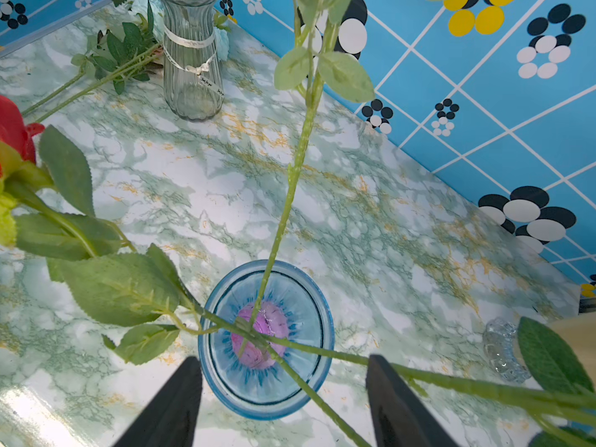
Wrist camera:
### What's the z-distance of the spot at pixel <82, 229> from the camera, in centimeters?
approximately 13.2 centimeters

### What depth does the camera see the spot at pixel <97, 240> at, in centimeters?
approximately 13.7 centimeters

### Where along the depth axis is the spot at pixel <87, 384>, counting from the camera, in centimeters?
approximately 33.0 centimeters

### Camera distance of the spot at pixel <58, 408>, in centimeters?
approximately 31.5 centimeters

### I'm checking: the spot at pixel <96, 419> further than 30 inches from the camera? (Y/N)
N

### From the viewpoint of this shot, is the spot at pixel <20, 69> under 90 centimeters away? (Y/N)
Y

